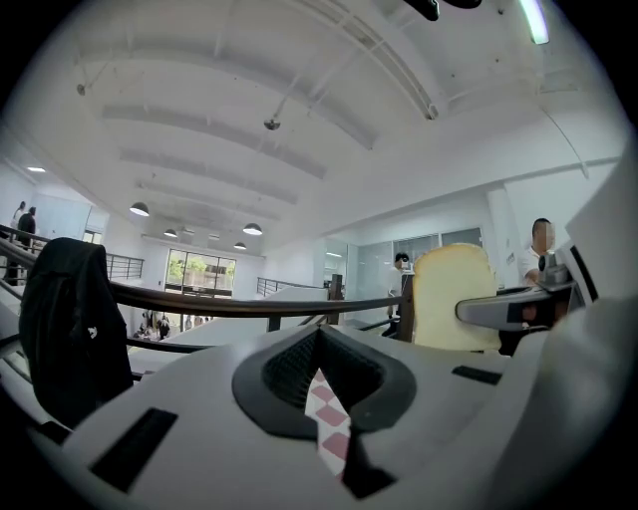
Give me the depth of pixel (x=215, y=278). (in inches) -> About 223.2 in.
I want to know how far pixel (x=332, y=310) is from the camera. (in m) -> About 0.846 m.
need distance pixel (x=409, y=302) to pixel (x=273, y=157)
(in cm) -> About 340.5 cm.
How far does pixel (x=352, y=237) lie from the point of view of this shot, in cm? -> About 427.4 cm.
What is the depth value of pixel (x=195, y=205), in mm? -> About 4243 mm.
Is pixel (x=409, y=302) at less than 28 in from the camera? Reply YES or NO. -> NO.
